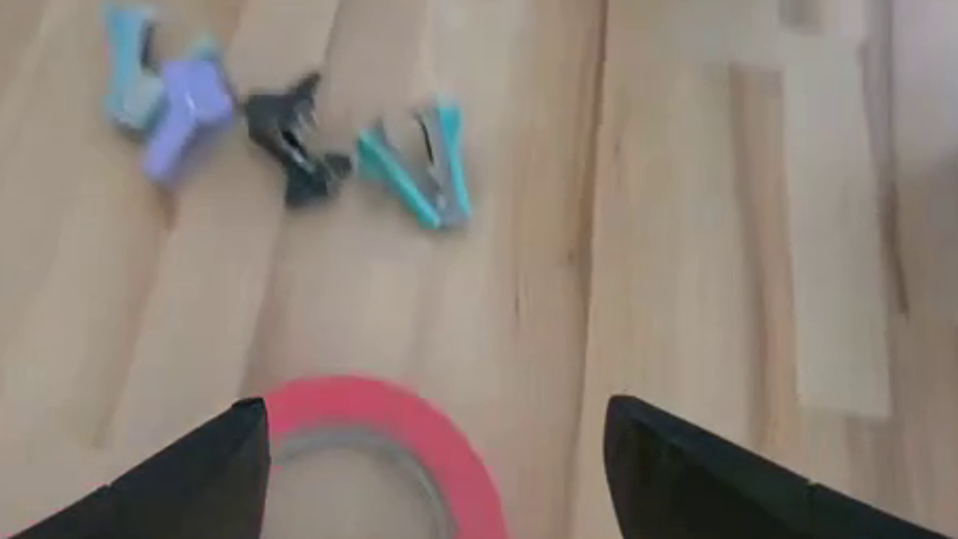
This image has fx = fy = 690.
1. Would the tape have to move rightward in the picture to reach its centre?
A: yes
B: no
A
2. If you index the photo as a matrix with rows counted from the top, does the teal staple remover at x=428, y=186 sit in a later row than the tape?
A: yes
B: no
B
